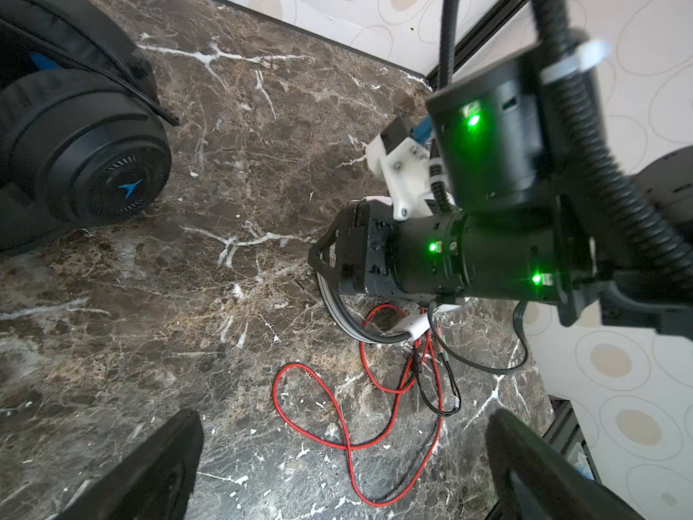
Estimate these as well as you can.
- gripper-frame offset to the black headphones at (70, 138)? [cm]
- left: 15.4 cm, up: 7.1 cm, forward: 11.9 cm
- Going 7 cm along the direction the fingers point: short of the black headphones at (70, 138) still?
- yes
